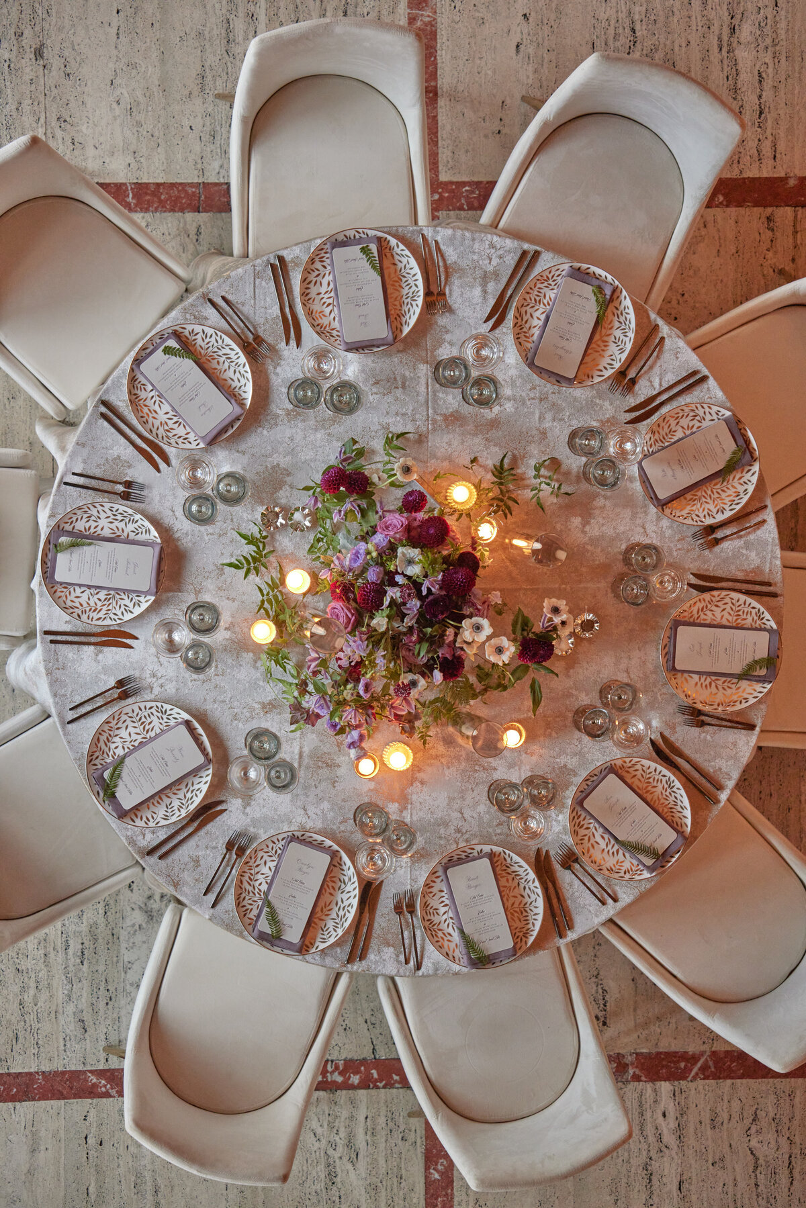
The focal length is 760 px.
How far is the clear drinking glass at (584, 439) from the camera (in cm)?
203.9
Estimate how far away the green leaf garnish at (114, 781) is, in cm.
199.1
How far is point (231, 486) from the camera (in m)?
2.03
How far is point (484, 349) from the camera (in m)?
2.03
